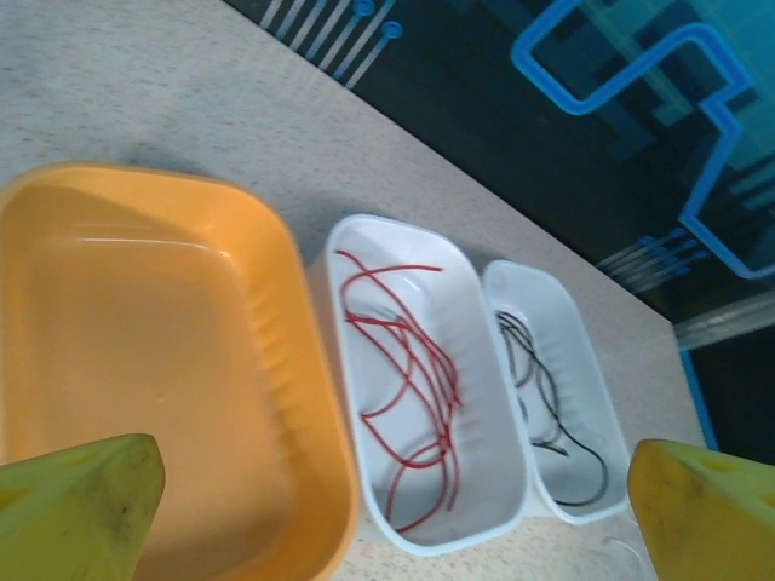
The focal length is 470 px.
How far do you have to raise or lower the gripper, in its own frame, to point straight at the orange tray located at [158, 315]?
Down by 80mm

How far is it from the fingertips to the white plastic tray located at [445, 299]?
~363mm

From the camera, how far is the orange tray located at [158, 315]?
~303mm

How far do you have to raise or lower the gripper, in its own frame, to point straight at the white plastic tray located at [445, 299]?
Down by 140mm

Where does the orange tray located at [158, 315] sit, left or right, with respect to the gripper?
Left

